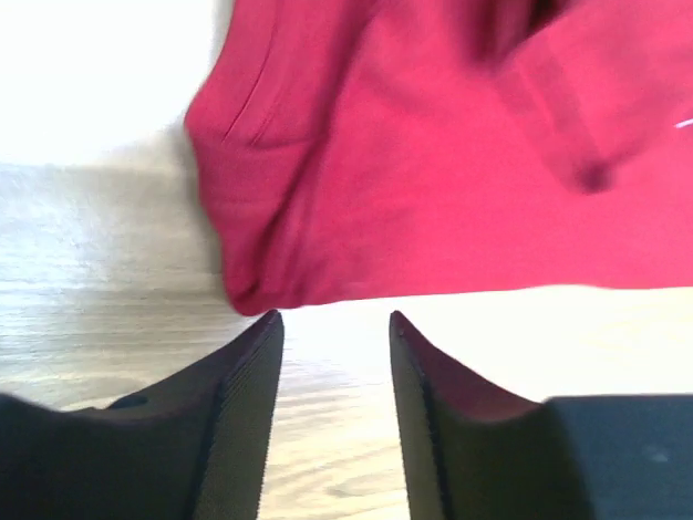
the spot at pixel (599, 217) camera range: 24.5 centimeters
the spot at pixel (467, 309) / the spot at pixel (314, 349) distance: 8.7 centimeters
camera proximity the spot at pixel (420, 436) vs the spot at pixel (314, 349): the spot at pixel (420, 436)
viewer distance to the spot at pixel (213, 64): 15.3 centimeters
range to the spot at pixel (467, 309): 22.9 centimeters
depth at the spot at pixel (361, 314): 20.2 centimeters
distance between the spot at pixel (361, 314) and the spot at pixel (599, 217): 15.3 centimeters
